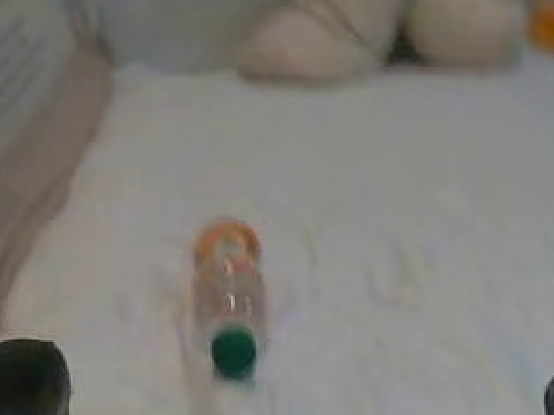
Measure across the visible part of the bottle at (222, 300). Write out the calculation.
Real size ≈ 5.3 cm
Edges: (193, 300), (264, 300)
Apparent size = 264 − 193 = 71 px
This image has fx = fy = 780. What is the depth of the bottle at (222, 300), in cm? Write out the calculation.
Distance = focal length × real size ÷ apparent size = 780 × 5.3 ÷ 71 = 58.2 cm
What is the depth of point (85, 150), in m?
0.971
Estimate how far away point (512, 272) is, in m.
0.640
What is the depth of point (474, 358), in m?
0.535
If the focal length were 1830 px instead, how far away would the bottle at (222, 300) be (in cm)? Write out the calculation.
Distance = focal length × real size ÷ apparent size = 1830 × 5.3 ÷ 71 = 136.6 cm
